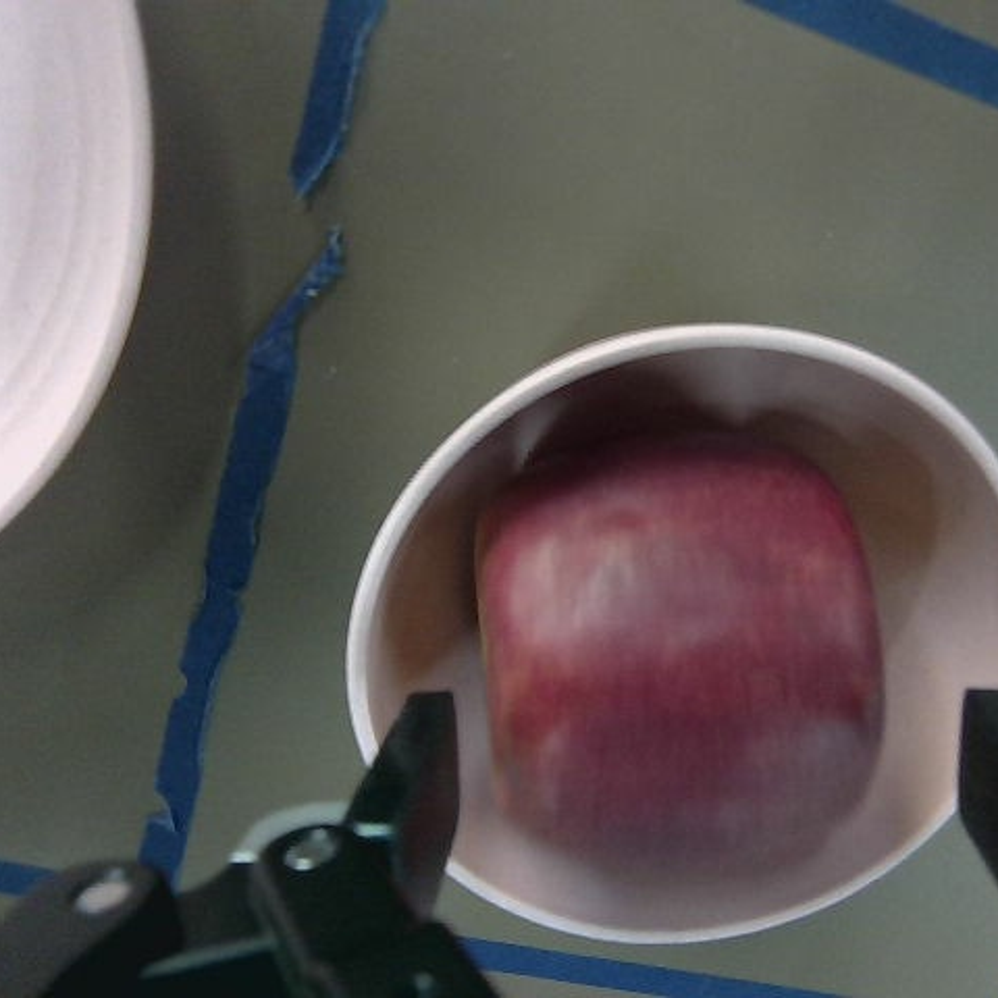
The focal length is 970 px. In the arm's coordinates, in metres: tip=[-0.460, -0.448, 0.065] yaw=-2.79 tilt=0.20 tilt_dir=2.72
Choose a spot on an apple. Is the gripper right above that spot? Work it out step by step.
Apple: pixel (676, 614)
Going straight down, the gripper lands at: (706, 731)
Error right in the image ≈ -0.004 m
Error up in the image ≈ 0.021 m
Image right, in the arm's axes = (cos(yaw), sin(yaw)) = (cos(-2.79), sin(-2.79)) = (-0.939, -0.344)
Image up, in the arm's axes = (-sin(yaw), cos(yaw)) = (0.344, -0.939)
Move = error right × image right + error up × image up = -0.004 × (-0.939, -0.344) + 0.021 × (0.344, -0.939) = (0.011, -0.018) m
Goal = tip + move = (-0.460, -0.448) + (0.011, -0.018) = (-0.449, -0.466) m
Distance to move = √(0.011² + (-0.018)²) = 0.021 m
Lined up (within 0.02 m)? 0.021 ≥ 0.02, so no
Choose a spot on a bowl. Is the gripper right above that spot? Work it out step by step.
Bowl: pixel (936, 508)
Going straight down, the gripper lands at: (706, 731)
Error right in the image ≈ 0.049 m
Error up in the image ≈ 0.026 m
Image right, in the arm's axes = (cos(yaw), sin(yaw)) = (cos(-2.79), sin(-2.79)) = (-0.939, -0.344)
Image up, in the arm's axes = (-sin(yaw), cos(yaw)) = (0.344, -0.939)
Move = error right × image right + error up × image up = 0.049 × (-0.939, -0.344) + 0.026 × (0.344, -0.939) = (-0.037, -0.041) m
Goal = tip + move = (-0.460, -0.448) + (-0.037, -0.041) = (-0.497, -0.489) m
Distance to move = √((-0.037)² + (-0.041)²) = 0.055 m
Lined up (within 0.02 m)? 0.055 ≥ 0.02, so no
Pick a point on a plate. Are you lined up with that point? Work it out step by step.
Plate: pixel (53, 123)
Going straight down, the gripper lands at: (706, 731)
Error right in the image ≈ -0.102 m
Error up in the image ≈ 0.096 m
Image right, in the arm's axes = (cos(yaw), sin(yaw)) = (cos(-2.79), sin(-2.79)) = (-0.939, -0.344)
Image up, in the arm's axes = (-sin(yaw), cos(yaw)) = (0.344, -0.939)
Move = error right × image right + error up × image up = -0.102 × (-0.939, -0.344) + 0.096 × (0.344, -0.939) = (0.129, -0.055) m
Goal = tip + move = (-0.460, -0.448) + (0.129, -0.055) = (-0.331, -0.503) m
Distance to move = √(0.129² + (-0.055)²) = 0.140 m
Lined up (within 0.02 m)? 0.140 ≥ 0.02, so no
